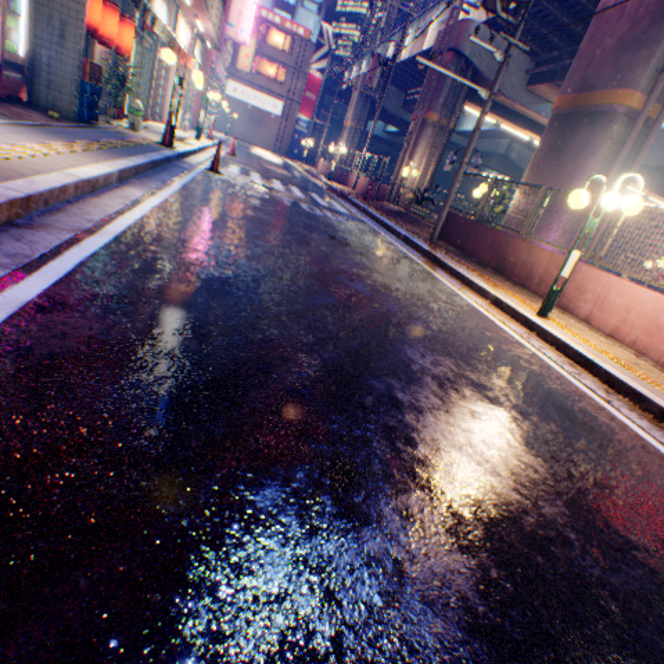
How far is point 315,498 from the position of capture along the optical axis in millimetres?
1859

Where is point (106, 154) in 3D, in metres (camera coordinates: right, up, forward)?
(-3.47, 2.72, 7.43)

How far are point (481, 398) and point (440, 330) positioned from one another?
66.2 inches

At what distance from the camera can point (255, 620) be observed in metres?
1.29

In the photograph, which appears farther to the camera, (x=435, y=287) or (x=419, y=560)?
(x=435, y=287)

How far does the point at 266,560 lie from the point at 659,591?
1.93 metres

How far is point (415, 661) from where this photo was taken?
4.25 ft

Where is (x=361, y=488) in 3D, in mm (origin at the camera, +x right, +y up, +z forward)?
(141, -736, 2009)

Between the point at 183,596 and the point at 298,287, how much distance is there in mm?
3761

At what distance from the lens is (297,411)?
2.48m

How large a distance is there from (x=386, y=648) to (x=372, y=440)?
119cm

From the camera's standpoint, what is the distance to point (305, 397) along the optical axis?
2657 mm

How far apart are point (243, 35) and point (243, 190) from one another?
2423cm

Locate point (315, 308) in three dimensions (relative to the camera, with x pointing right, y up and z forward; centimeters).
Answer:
(-14, 21, 435)

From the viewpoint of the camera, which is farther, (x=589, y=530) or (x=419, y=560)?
(x=589, y=530)

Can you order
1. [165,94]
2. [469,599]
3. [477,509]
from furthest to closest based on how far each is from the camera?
[165,94] > [477,509] > [469,599]

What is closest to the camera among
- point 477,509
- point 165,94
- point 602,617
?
point 602,617

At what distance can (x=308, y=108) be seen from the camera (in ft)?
179

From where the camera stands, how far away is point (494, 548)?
1893 millimetres

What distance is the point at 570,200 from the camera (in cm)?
650

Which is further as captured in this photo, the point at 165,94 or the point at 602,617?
the point at 165,94

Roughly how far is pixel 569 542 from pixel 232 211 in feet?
23.5

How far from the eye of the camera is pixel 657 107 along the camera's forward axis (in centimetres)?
1109
